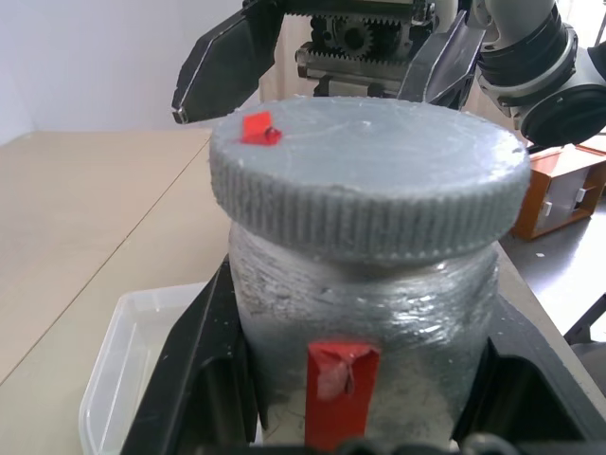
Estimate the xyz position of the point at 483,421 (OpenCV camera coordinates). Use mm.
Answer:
(31, 34, 65)

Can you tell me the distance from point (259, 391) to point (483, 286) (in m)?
0.042

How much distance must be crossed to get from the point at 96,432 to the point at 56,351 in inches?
4.10

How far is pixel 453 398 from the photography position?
62 mm

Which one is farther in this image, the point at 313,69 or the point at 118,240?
the point at 118,240

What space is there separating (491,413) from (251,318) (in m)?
0.045

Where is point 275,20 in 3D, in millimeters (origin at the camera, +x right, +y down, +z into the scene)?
(-12, -82, 147)

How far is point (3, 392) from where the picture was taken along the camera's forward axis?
247mm

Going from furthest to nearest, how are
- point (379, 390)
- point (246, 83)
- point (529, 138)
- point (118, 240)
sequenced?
point (118, 240)
point (529, 138)
point (246, 83)
point (379, 390)

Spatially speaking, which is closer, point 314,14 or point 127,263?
point 314,14

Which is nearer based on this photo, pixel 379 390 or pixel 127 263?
pixel 379 390

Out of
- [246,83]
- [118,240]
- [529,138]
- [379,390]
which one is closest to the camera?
[379,390]

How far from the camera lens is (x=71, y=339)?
0.284m

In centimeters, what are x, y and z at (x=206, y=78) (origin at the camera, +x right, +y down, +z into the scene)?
(-3.1, -4.7, 11.6)

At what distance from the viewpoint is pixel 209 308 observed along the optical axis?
0.068 metres

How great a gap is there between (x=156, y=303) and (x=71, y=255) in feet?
0.576

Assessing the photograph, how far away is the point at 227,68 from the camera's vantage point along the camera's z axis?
12.6 cm

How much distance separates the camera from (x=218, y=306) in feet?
0.222

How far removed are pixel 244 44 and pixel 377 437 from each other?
12.7 centimetres

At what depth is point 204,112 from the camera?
117 mm

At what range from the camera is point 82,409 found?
208 millimetres

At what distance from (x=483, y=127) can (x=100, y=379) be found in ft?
0.828

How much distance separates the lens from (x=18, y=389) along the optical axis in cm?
24.8
